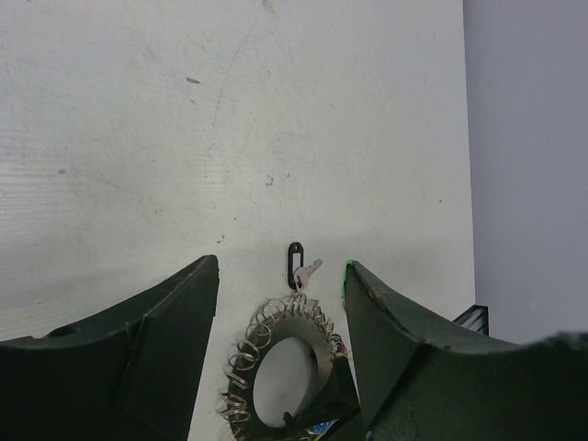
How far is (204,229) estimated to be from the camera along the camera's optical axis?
0.964 feet

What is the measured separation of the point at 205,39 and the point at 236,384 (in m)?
0.294

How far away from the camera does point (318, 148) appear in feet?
1.329

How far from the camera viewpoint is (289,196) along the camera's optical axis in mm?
369

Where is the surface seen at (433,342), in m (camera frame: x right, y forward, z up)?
(0.027, 0.068, -0.022)

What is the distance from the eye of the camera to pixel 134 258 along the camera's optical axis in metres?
0.252

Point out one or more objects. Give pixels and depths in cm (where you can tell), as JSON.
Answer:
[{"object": "black tag", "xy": [296, 264], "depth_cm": 37.4}, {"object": "wall", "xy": [533, 138], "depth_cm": 76.7}, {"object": "keyring", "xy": [308, 323]}]

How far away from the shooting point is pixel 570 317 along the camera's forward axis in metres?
0.747

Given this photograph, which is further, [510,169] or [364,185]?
[510,169]

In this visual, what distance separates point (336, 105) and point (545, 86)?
59.0cm

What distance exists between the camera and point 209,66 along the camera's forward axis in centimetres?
30.0

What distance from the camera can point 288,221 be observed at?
36.8 cm

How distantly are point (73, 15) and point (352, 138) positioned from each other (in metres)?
0.316

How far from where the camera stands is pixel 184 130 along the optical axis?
0.281m

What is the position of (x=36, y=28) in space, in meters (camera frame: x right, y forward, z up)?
(-0.151, 0.211, 0.116)

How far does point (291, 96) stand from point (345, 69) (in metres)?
0.117

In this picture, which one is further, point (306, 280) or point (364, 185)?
point (364, 185)

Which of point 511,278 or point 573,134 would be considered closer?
point 573,134
